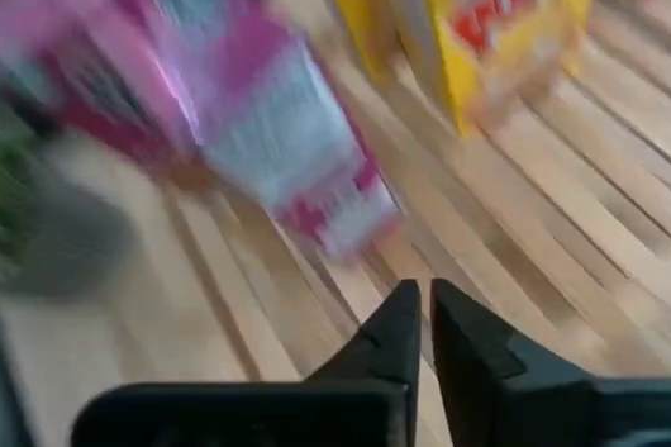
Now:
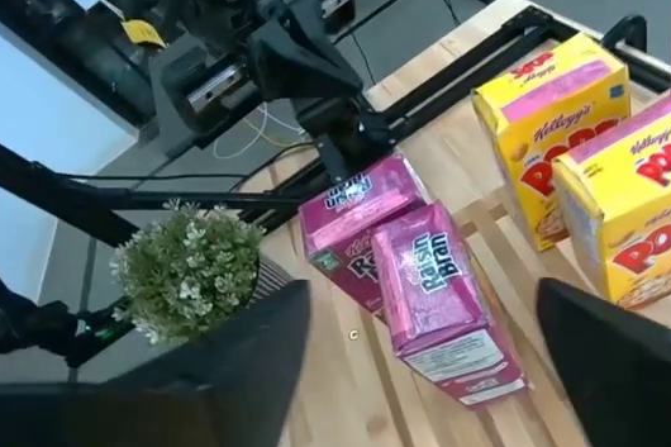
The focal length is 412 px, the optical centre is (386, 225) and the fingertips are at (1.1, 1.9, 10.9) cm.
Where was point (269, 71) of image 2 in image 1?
out of view
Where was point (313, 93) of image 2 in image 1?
out of view
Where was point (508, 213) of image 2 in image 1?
[339, 47]
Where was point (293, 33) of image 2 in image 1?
out of view
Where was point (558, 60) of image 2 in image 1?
out of view
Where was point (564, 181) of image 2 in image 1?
out of view
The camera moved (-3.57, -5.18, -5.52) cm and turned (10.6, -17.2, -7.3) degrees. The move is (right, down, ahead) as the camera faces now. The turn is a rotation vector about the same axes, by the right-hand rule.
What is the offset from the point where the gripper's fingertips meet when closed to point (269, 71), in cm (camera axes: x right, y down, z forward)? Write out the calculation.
Same point in image 1: out of view, so can't triangulate
Estimated depth ≈ 29.3 cm
Right of the camera = (x - centre x) * depth / focal length = (269 - 386) * 29.3 / 412 = -8.3 cm
Down from the camera = (y - centre y) * depth / focal length = (71 - 225) * 29.3 / 412 = -11.0 cm
From the fingertips = (right, down, depth) - fingertips = (-8.3, -11.0, 29.3) - (1.1, 1.9, 10.9) = (-9.4, -12.9, 18.4) cm
Would closing now pinch that exact spot? no
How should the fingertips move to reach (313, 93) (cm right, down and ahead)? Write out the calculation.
Same point in image 1: out of view, so can't triangulate
Estimated depth ≈ 29.8 cm
Right of the camera = (x - centre x) * depth / focal length = (313 - 386) * 29.8 / 412 = -5.3 cm
Down from the camera = (y - centre y) * depth / focal length = (93 - 225) * 29.8 / 412 = -9.5 cm
From the fingertips = (right, down, depth) - fingertips = (-5.3, -9.5, 29.8) - (1.1, 1.9, 10.9) = (-6.4, -11.4, 18.9) cm
Would closing now pinch that exact spot? no
